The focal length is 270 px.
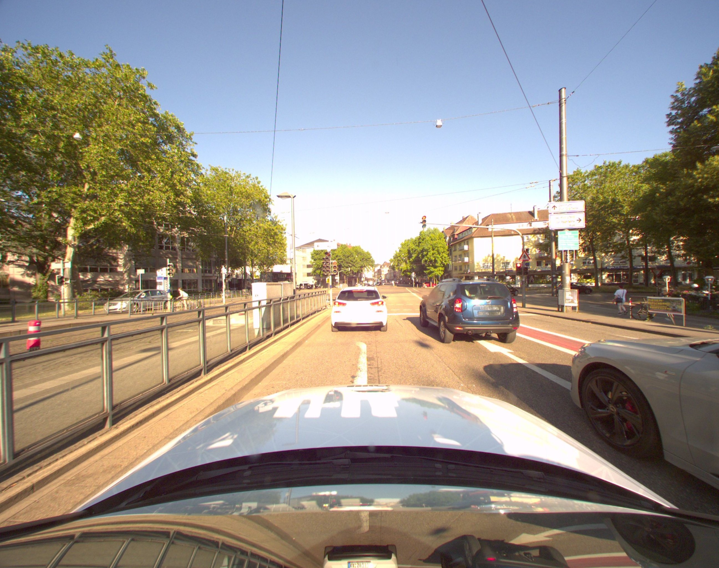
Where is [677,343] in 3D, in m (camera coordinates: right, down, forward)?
(2.59, 0.50, 2.22)

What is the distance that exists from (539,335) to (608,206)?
34041 mm

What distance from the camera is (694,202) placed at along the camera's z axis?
17475 millimetres

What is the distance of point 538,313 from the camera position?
13992 mm

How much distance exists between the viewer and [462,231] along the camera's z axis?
223 ft

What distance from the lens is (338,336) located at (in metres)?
7.89

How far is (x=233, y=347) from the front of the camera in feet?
18.7

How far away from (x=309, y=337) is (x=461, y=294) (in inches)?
170

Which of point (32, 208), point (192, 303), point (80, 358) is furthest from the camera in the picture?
point (32, 208)

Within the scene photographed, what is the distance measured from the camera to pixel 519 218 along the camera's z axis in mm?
59501

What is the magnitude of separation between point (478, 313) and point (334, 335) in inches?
159

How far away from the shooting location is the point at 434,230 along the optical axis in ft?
245

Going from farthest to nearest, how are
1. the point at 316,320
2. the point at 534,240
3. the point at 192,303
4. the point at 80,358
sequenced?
the point at 534,240 → the point at 192,303 → the point at 316,320 → the point at 80,358

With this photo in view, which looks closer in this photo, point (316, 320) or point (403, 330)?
point (403, 330)

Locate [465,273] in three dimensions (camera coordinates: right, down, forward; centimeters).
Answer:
(2430, -203, 6478)

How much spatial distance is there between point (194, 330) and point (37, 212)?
113 ft

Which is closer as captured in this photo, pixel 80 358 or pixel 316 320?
pixel 80 358

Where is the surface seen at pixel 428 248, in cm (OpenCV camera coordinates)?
(1534, -818, 6494)

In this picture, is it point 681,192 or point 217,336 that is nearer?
point 217,336

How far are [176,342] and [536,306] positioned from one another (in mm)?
20390

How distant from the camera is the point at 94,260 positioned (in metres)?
35.0

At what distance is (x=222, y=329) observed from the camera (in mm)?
7983

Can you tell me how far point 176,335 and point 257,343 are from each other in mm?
4876
